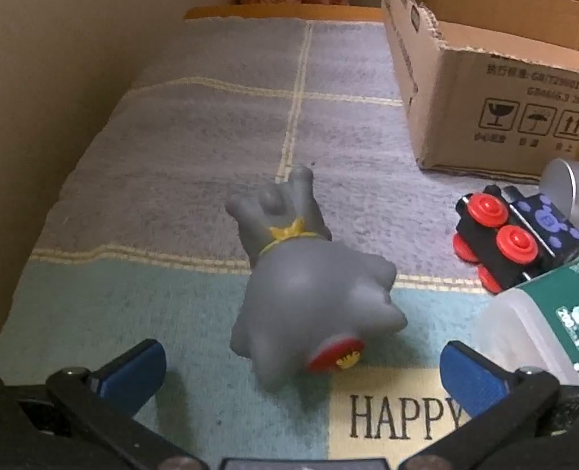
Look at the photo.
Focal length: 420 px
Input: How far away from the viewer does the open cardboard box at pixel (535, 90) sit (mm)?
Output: ~178 mm.
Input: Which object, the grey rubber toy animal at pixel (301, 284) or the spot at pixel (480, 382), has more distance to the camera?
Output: The grey rubber toy animal at pixel (301, 284).
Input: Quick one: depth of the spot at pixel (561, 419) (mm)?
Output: ~74 mm.
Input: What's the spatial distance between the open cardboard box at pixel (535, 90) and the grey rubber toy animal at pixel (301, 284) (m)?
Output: ~0.156 m.
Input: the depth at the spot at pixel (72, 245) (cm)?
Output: ~19.1 cm.
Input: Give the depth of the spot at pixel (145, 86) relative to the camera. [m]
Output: ~0.290 m.
